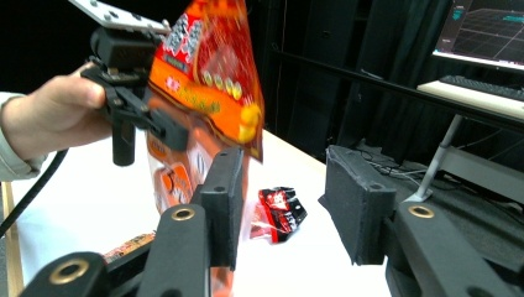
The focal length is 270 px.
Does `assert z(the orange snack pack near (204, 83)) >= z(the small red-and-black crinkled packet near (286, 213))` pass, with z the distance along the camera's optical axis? no
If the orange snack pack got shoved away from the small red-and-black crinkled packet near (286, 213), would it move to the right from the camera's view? no
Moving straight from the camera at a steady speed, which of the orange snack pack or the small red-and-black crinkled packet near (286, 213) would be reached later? the small red-and-black crinkled packet
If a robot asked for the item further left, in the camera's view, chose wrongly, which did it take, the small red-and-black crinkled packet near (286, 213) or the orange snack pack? the small red-and-black crinkled packet
